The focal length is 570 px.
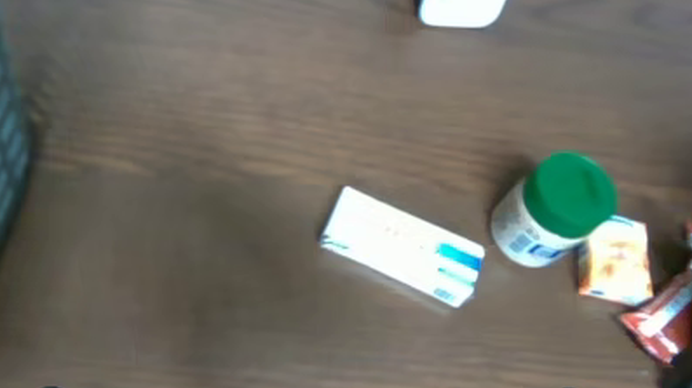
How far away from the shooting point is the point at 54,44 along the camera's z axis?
1.638ft

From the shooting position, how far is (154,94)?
1.624ft

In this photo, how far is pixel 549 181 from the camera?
0.44 meters

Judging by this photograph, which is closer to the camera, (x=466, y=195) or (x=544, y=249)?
(x=544, y=249)

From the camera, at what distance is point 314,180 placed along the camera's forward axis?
0.49 m

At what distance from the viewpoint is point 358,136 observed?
0.52 m

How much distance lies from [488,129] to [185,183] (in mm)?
291

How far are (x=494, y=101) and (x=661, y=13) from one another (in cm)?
28.6

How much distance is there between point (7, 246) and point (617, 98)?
59.2cm

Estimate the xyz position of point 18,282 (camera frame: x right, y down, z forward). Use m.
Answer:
(-0.238, 0.064, 0.389)

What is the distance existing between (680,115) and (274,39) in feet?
1.42

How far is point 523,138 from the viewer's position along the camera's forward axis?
562mm

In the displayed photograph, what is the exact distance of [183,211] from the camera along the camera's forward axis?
44.6cm

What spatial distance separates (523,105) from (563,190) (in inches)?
6.66

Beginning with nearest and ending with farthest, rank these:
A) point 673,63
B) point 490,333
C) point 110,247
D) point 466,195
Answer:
point 110,247, point 490,333, point 466,195, point 673,63

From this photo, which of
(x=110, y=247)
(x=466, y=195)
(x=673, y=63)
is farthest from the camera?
(x=673, y=63)

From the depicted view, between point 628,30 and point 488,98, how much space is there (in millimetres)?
223

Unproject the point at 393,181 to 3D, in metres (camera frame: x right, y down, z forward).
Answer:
(0.040, -0.010, 0.505)

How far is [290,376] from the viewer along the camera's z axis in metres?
0.40

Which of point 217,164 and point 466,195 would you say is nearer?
point 217,164

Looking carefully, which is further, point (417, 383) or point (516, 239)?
point (516, 239)

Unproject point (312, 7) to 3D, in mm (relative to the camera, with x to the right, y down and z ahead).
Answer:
(-35, -192, 590)

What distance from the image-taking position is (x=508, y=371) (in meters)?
0.44
